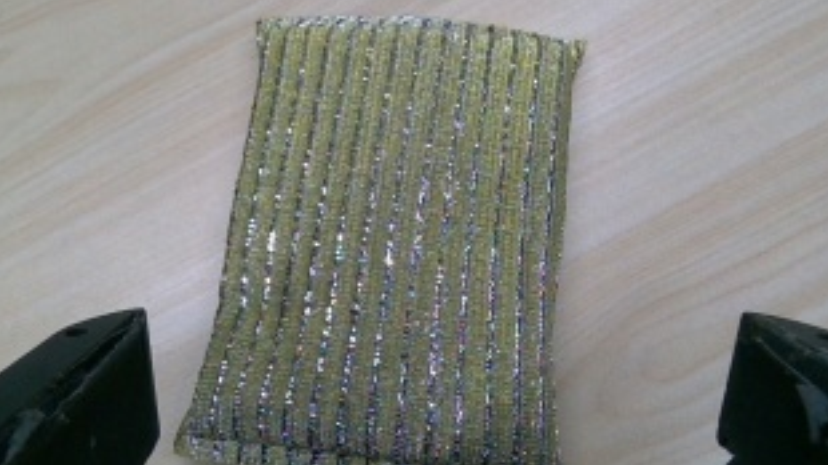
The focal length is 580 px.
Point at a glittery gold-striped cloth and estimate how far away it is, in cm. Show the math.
Location: (375, 386)
Edge pixels: (229, 235), (556, 268)
Apparent size = √((556 - 229)² + (268 - 235)²) = 329 px
Real size ≈ 8.9 cm
Distance from the camera = focal length · real size / apparent size = 580 · 8.9 / 329 = 15.7 cm
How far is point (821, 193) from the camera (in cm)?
15.3
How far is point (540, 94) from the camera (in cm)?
16.4
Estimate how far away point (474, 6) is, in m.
0.181
